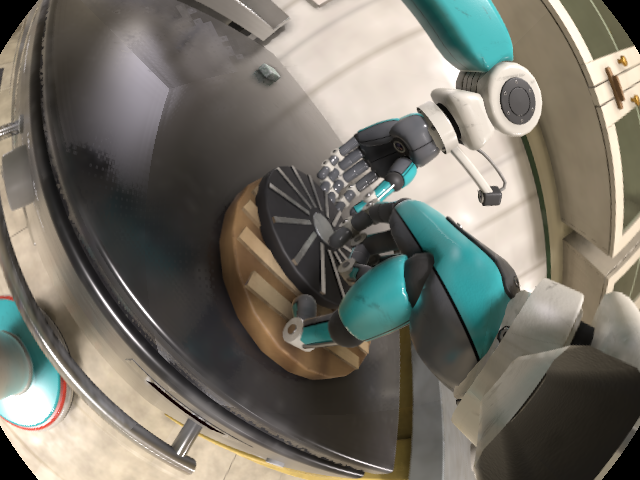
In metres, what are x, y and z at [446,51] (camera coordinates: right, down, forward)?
(0.094, -0.139, 0.104)

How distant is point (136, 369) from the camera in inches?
3.21

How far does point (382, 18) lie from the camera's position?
38.8 centimetres

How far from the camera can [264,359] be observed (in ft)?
0.279

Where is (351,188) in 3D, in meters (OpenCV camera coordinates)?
(0.029, -0.047, 0.200)

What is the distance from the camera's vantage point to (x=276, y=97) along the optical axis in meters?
0.272

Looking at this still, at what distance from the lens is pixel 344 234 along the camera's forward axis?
0.390 ft

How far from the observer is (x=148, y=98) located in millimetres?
81

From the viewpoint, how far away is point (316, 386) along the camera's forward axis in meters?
0.100

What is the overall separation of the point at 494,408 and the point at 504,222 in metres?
0.797

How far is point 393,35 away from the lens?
0.409m

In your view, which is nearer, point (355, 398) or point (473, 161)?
point (355, 398)

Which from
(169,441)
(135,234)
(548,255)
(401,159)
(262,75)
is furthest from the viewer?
(548,255)

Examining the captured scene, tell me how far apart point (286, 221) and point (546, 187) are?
33.90 inches

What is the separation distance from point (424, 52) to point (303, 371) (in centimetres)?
72.2

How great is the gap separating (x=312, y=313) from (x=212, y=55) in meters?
0.272

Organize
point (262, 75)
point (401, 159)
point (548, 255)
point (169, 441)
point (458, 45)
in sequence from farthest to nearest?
1. point (548, 255)
2. point (169, 441)
3. point (262, 75)
4. point (401, 159)
5. point (458, 45)

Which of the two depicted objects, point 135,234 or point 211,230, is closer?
point 135,234

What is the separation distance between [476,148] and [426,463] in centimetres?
30.4

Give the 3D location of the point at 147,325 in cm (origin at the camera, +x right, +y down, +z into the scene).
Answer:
(-5.7, 2.8, 5.4)

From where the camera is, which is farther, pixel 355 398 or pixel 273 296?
pixel 355 398

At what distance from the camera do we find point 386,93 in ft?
1.632

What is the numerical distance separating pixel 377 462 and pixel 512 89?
27.5 centimetres
